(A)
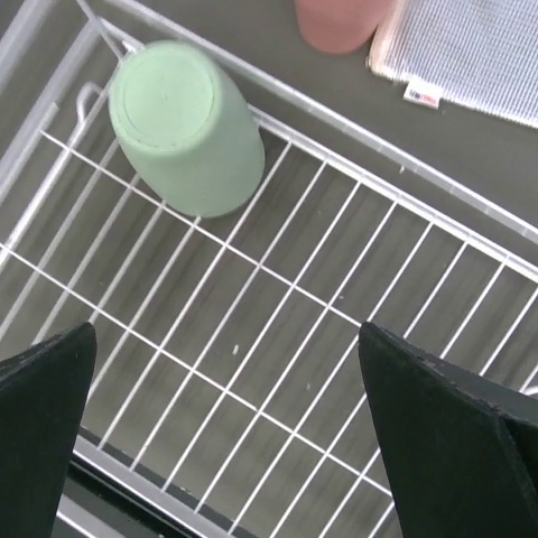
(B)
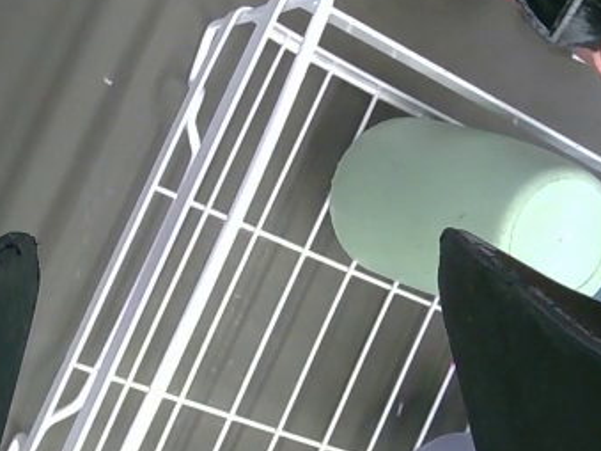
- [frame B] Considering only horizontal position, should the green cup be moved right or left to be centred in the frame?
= left
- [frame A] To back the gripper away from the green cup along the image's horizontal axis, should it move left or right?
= right
